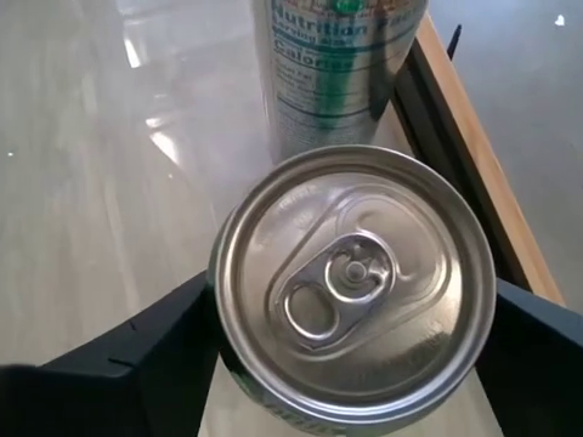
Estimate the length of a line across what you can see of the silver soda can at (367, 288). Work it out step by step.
Physical size ~ 5.6 cm
Edges: (218, 312), (492, 269)
Size in pixels = sqrt((492 - 218)**2 + (312 - 269)**2) = 277 px
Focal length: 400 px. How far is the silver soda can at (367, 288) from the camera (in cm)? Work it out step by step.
Distance = focal length * physical size / size in pixels = 400 * 5.6 / 277 = 8.1 cm
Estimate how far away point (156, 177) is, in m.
0.21
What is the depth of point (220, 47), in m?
0.24
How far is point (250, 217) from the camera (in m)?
0.09
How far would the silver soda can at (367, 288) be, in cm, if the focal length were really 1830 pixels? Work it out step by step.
Distance = focal length * physical size / size in pixels = 1830 * 5.6 / 277 = 37.0 cm
